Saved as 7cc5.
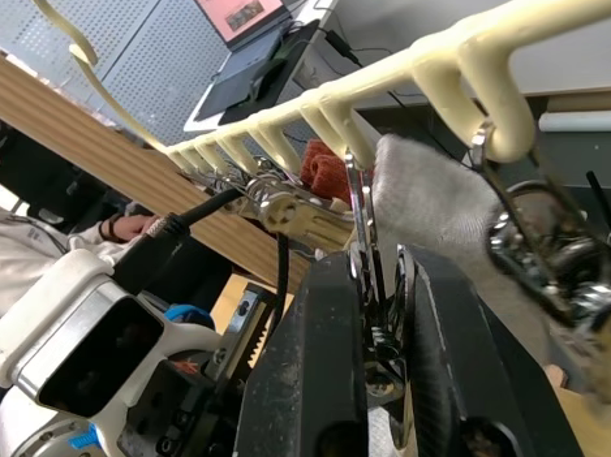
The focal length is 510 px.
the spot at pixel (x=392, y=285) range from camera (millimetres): 98
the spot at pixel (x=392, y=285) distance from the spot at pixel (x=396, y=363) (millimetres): 16
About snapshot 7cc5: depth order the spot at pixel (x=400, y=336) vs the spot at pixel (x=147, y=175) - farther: spot at pixel (x=147, y=175)
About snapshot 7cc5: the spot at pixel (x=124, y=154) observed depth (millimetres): 525
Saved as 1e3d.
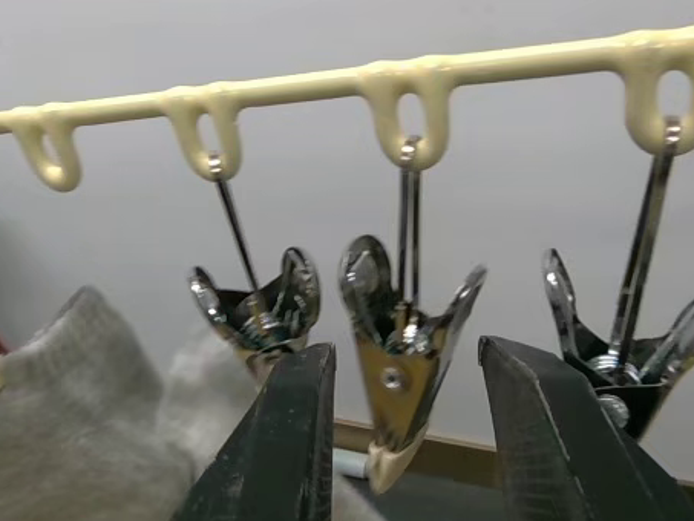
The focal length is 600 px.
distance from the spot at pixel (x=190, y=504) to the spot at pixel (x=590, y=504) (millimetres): 45
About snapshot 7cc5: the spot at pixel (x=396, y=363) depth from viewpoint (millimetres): 88
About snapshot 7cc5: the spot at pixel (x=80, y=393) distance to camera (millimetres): 178
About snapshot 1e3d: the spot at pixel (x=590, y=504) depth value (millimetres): 61
